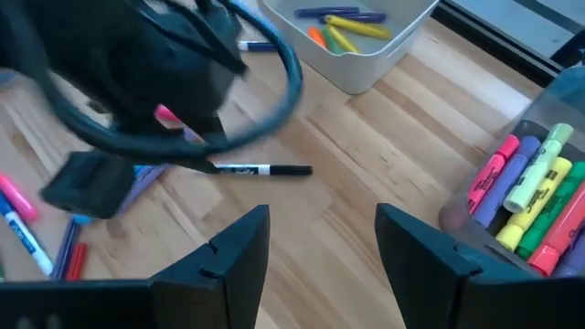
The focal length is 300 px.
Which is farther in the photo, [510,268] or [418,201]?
[418,201]

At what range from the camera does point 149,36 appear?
0.153 m

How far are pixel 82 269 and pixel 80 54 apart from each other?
258 mm

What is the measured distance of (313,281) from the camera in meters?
0.294

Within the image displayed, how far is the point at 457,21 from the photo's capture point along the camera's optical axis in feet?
1.253

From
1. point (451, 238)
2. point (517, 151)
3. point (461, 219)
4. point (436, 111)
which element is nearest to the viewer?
point (451, 238)

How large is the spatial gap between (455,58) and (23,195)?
0.549 meters

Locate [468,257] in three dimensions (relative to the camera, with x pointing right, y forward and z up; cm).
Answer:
(3.8, 6.5, -2.1)

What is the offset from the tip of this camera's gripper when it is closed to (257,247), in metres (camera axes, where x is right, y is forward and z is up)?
(-0.022, -0.025, -0.005)

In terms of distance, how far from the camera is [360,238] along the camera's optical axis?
12.04 inches

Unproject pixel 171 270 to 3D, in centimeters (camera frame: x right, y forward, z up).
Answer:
(-2.7, 6.2, -2.2)

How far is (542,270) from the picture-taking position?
252 millimetres

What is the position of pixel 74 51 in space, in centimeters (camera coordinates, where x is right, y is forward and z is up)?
(-11.1, 14.5, 5.6)

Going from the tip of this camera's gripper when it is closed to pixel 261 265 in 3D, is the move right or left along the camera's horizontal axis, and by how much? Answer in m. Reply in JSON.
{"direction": "left", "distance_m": 0.022}

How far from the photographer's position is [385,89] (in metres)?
0.366

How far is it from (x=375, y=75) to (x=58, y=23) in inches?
11.33

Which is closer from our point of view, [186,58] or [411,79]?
[186,58]

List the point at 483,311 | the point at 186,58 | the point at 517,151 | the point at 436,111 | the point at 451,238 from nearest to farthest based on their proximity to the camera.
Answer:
1. the point at 483,311
2. the point at 451,238
3. the point at 186,58
4. the point at 517,151
5. the point at 436,111

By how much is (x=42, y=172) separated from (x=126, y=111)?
0.270 m

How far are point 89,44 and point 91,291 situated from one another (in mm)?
157

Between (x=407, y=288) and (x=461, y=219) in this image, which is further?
(x=461, y=219)

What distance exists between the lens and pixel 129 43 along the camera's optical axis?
0.156m

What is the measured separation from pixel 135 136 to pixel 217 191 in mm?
161

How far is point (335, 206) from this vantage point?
31.9 centimetres

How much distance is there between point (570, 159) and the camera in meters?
0.320

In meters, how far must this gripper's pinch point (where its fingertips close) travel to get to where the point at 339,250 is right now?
0.208

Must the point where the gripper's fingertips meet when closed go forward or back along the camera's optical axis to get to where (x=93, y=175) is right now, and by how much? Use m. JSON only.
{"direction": "forward", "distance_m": 0.050}
